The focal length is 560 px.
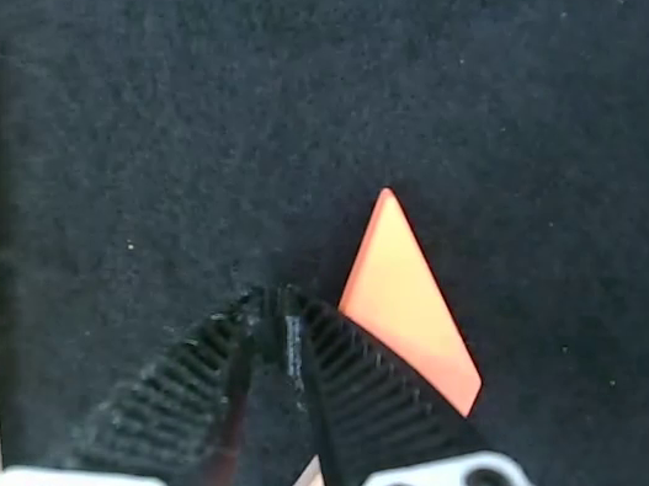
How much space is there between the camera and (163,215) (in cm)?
12.0

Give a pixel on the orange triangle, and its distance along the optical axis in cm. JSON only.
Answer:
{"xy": [407, 300], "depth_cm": 11.5}

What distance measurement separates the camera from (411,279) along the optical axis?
0.114 meters

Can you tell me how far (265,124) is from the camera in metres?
0.116

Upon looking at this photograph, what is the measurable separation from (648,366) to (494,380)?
35mm

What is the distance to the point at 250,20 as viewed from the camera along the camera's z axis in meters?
0.111

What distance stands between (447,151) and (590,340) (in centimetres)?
5.4

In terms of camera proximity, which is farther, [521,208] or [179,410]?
[521,208]

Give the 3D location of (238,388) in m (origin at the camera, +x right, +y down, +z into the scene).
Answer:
(-0.016, 0.027, 0.103)

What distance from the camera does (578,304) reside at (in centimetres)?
12.6

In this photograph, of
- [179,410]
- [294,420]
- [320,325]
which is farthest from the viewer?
[294,420]

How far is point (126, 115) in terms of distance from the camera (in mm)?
115

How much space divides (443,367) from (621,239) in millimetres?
48

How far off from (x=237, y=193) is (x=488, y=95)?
56mm

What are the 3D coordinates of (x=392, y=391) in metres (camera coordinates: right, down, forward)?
(0.012, 0.025, 0.096)

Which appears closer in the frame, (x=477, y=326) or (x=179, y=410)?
(x=179, y=410)

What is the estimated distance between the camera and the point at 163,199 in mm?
119

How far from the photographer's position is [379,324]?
0.381 feet
